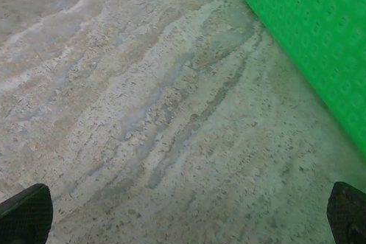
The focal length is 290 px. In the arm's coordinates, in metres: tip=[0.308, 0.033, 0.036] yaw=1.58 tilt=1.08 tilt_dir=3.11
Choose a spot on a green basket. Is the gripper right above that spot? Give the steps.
Green basket: at (327, 5)
Going straight down, the gripper lands at: (184, 219)
Offset right in the picture ≈ 0.054 m
Offset up in the picture ≈ 0.067 m
Picture right, in the arm's axes = (cos(yaw), sin(yaw)) = (cos(1.58), sin(1.58)) = (-0.009, 1.000)
Picture up, in the arm's axes = (-sin(yaw), cos(yaw)) = (-1.000, -0.009)
Move = offset right · picture right + offset up · picture up = 0.054 · (-0.009, 1.000) + 0.067 · (-1.000, -0.009) = (-0.067, 0.053) m
New position = tip + move = (0.308, 0.033) + (-0.067, 0.053) = (0.241, 0.086) m
Length of the move = √((-0.067)² + 0.053²) = 0.085 m
Lined up (within 0.02 m)? 0.085 ≥ 0.02, so no
